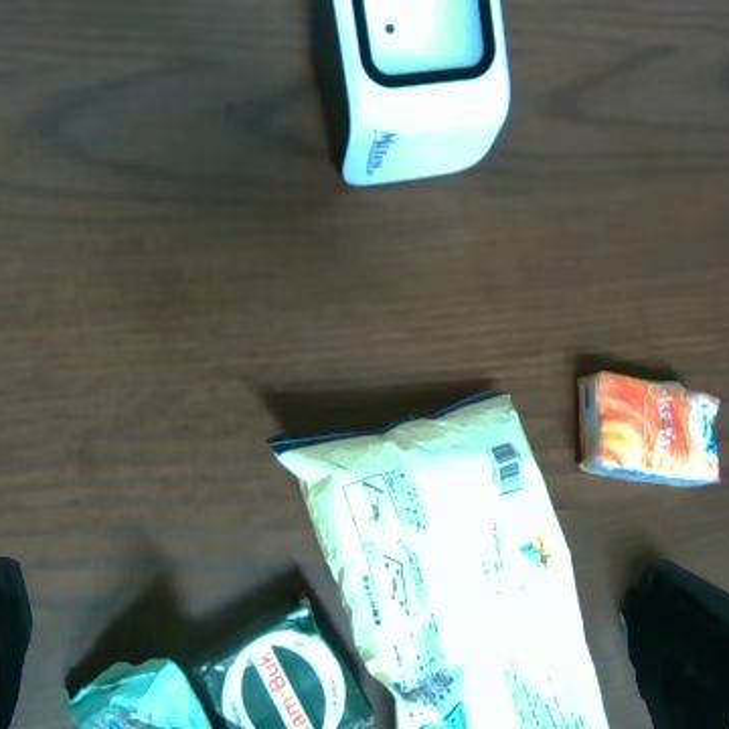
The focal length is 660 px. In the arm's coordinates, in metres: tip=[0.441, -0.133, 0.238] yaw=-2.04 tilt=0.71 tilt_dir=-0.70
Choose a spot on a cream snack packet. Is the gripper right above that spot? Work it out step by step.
Cream snack packet: pixel (442, 543)
Spot straight below the gripper: (226, 544)
Error right in the picture ≈ 0.092 m
Error up in the picture ≈ 0.002 m
Picture right, in the arm's axes = (cos(yaw), sin(yaw)) = (cos(-2.04), sin(-2.04)) = (-0.452, -0.892)
Picture up, in the arm's axes = (-sin(yaw), cos(yaw)) = (0.892, -0.452)
Move = error right × picture right + error up × picture up = 0.092 × (-0.452, -0.892) + 0.002 × (0.892, -0.452) = (-0.040, -0.083) m
Goal = tip + move = (0.441, -0.133) + (-0.040, -0.083) = (0.401, -0.216) m
Distance to move = √((-0.040)² + (-0.083)²) = 0.092 m
Lined up (within 0.02 m)? 0.092 ≥ 0.02, so no
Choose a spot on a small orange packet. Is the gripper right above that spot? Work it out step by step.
Small orange packet: pixel (649, 442)
Spot straight below the gripper: (226, 544)
Error right in the picture ≈ 0.213 m
Error up in the picture ≈ 0.052 m
Picture right, in the arm's axes = (cos(yaw), sin(yaw)) = (cos(-2.04), sin(-2.04)) = (-0.452, -0.892)
Picture up, in the arm's axes = (-sin(yaw), cos(yaw)) = (0.892, -0.452)
Move = error right × picture right + error up × picture up = 0.213 × (-0.452, -0.892) + 0.052 × (0.892, -0.452) = (-0.050, -0.213) m
Goal = tip + move = (0.441, -0.133) + (-0.050, -0.213) = (0.391, -0.346) m
Distance to move = √((-0.050)² + (-0.213)²) = 0.219 m
Lined up (within 0.02 m)? 0.219 ≥ 0.02, so no
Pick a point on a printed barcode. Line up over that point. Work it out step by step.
Printed barcode: pixel (505, 454)
Spot straight below the gripper: (226, 544)
Error right in the picture ≈ 0.126 m
Error up in the picture ≈ 0.043 m
Picture right, in the arm's axes = (cos(yaw), sin(yaw)) = (cos(-2.04), sin(-2.04)) = (-0.452, -0.892)
Picture up, in the arm's axes = (-sin(yaw), cos(yaw)) = (0.892, -0.452)
Move = error right × picture right + error up × picture up = 0.126 × (-0.452, -0.892) + 0.043 × (0.892, -0.452) = (-0.019, -0.132) m
Goal = tip + move = (0.441, -0.133) + (-0.019, -0.132) = (0.422, -0.265) m
Distance to move = √((-0.019)² + (-0.132)²) = 0.133 m
Lined up before the move (within 0.02 m)? 0.133 ≥ 0.02, so no
